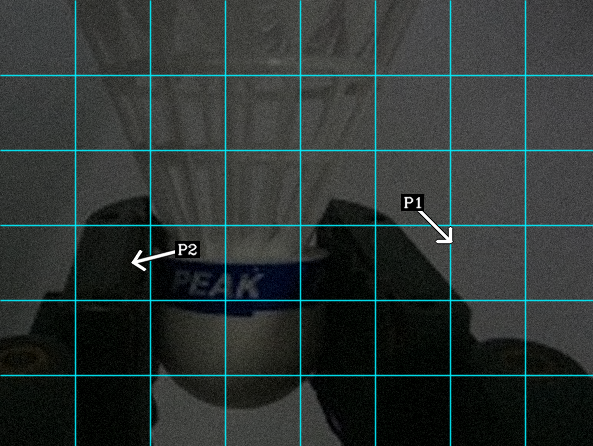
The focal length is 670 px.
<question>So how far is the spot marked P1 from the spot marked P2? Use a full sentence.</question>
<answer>The vector from the spot marked P1 to the spot marked P2 has a length of 0.182 m.</answer>
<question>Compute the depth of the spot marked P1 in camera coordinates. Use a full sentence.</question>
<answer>The spot marked P1 is at a depth of 0.251 m.</answer>
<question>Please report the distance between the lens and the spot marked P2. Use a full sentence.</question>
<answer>The spot marked P2 has a depth from the camera of 0.085 m.</answer>
